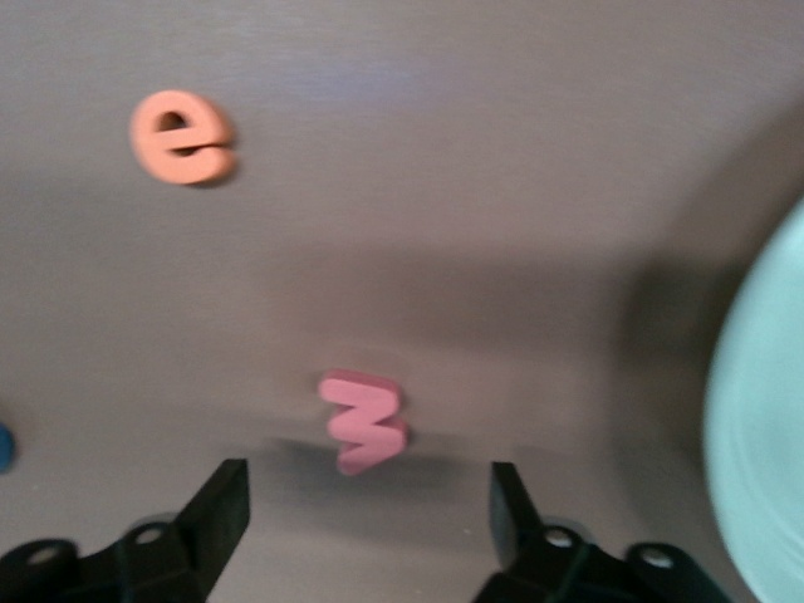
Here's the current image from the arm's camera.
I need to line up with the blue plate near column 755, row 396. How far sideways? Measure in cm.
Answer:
Estimate: 11.6 cm right.
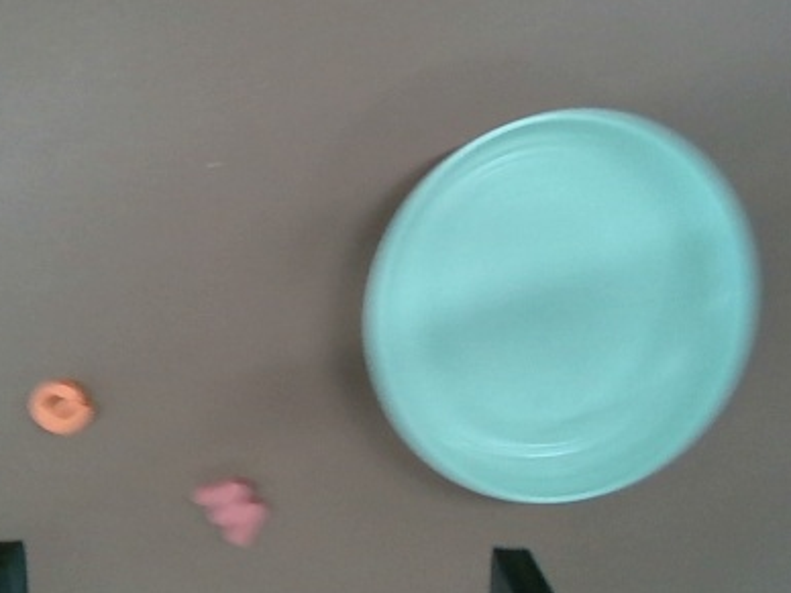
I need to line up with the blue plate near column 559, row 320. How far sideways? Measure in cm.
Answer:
Estimate: 14.0 cm right.
